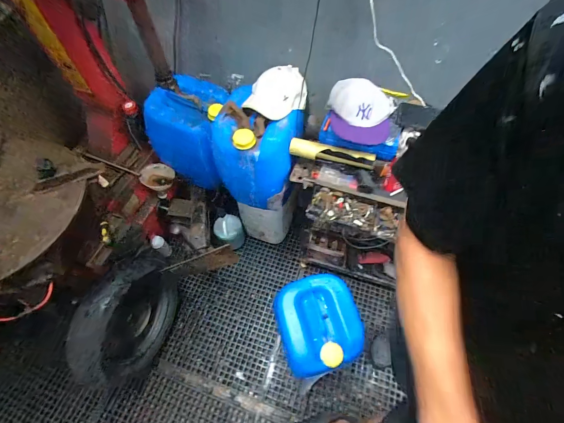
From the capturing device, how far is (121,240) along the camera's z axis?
1.09 m

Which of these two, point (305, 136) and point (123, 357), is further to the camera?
point (123, 357)

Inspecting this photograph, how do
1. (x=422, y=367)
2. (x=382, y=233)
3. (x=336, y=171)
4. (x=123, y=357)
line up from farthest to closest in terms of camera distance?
1. (x=123, y=357)
2. (x=336, y=171)
3. (x=382, y=233)
4. (x=422, y=367)

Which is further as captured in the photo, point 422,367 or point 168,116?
point 168,116

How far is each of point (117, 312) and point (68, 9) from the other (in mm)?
1143

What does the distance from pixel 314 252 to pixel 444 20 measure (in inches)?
41.60

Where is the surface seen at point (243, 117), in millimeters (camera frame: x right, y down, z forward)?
(-129, -317, 937)

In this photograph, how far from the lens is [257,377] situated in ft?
4.11

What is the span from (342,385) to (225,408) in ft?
1.70

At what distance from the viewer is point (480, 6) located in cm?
72.2

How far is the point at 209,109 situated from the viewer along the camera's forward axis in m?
1.04

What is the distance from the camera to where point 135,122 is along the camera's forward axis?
3.837 feet

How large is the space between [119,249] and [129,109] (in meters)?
0.57

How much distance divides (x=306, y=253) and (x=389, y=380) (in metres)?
0.67

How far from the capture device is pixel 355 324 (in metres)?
1.00

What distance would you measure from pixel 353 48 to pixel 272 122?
13.47 inches

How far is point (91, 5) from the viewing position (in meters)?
0.87

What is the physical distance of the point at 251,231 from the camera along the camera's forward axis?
1510 millimetres

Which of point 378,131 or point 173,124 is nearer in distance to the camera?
point 378,131

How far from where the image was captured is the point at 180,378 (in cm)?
124.6

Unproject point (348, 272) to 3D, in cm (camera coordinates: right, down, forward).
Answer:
(33.7, 30.7, 140.4)

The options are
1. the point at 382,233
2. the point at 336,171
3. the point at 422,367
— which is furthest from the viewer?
the point at 336,171

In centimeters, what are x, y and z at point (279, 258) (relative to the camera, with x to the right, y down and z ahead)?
(-1.4, 25.6, 149.7)
